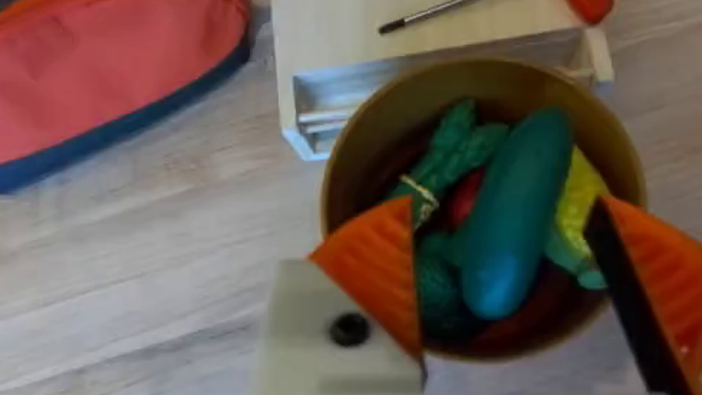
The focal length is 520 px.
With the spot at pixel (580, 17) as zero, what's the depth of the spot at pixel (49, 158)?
59 mm.
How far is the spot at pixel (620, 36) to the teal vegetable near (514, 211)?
215 mm.
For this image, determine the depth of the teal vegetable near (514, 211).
232 mm.
